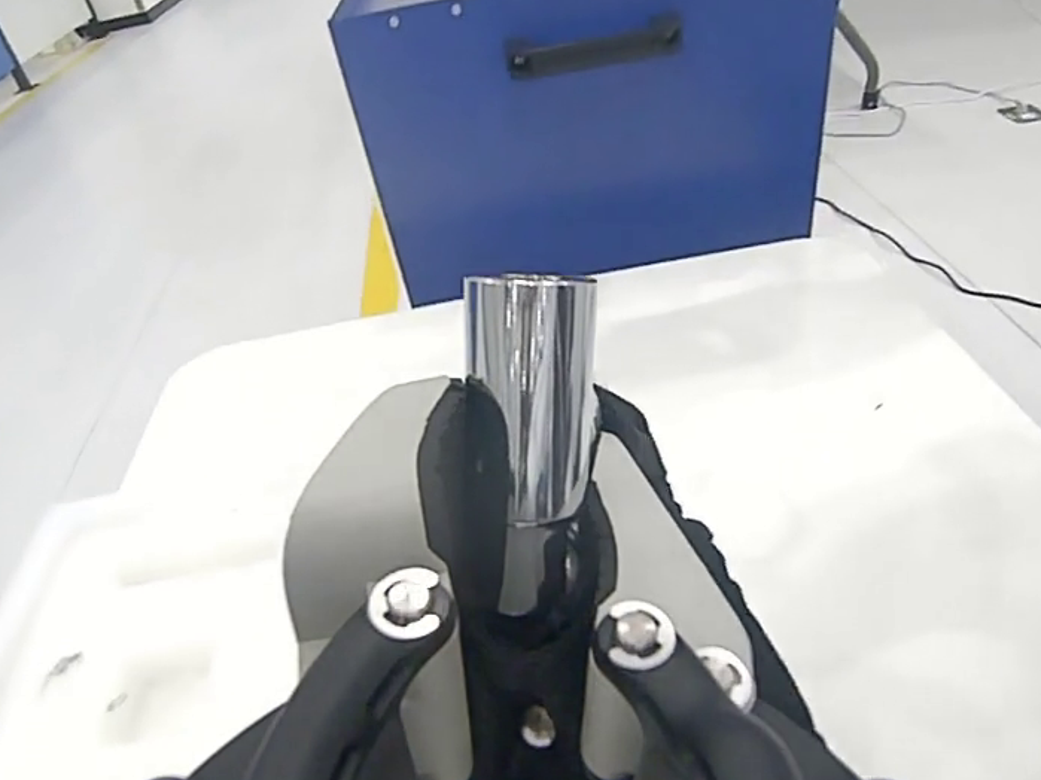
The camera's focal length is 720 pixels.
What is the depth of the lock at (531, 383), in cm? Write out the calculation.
Actual size ≈ 3.9 cm
Edge pixels: (529, 274), (535, 527)
Size in the image = sqrt((535 - 529)^2 + (527 - 274)^2) = 253 px
Depth = focal length * actual size / size in the image = 720 * 3.9 / 253 = 11.1 cm
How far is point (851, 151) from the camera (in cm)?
209.5
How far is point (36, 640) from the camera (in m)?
0.361
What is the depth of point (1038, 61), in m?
2.408
